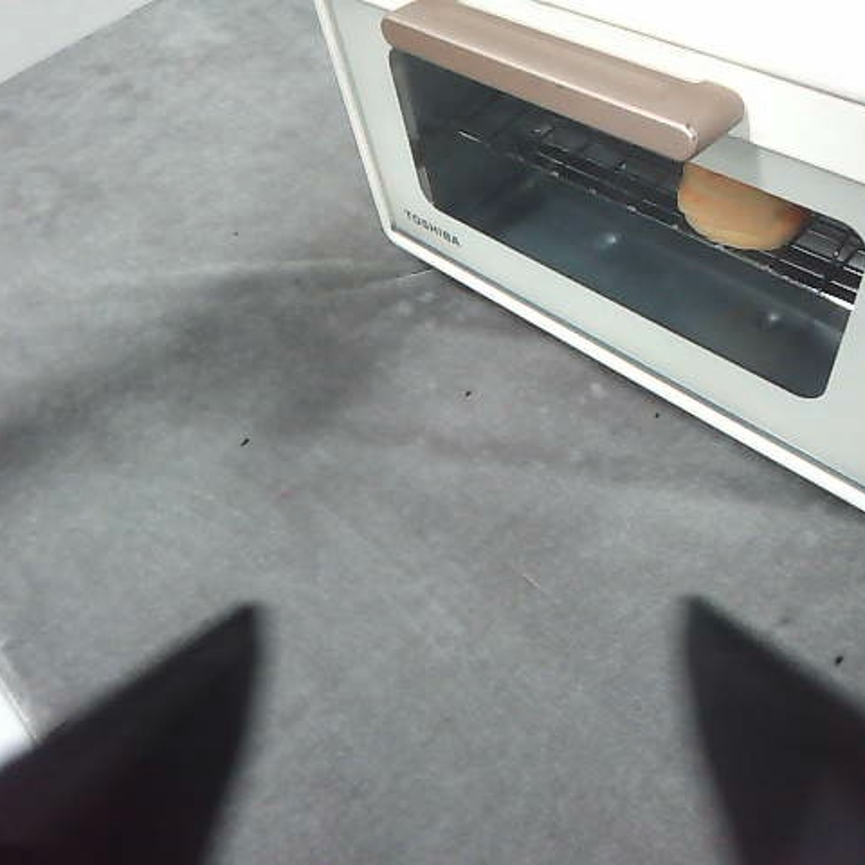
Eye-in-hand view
1. In the gripper frame, what is the left/right and up/down move toward the oven?
a. right by 124 mm and down by 20 mm b. left by 124 mm and up by 20 mm c. right by 124 mm and up by 20 mm d. left by 124 mm and down by 20 mm
c. right by 124 mm and up by 20 mm
2. How far is the bread from the end of the gripper fingers?
a. 376 mm b. 261 mm
b. 261 mm
3. Report the distance the oven lies ahead of the fingertips along the gripper's heading.
a. 506 mm b. 238 mm
b. 238 mm
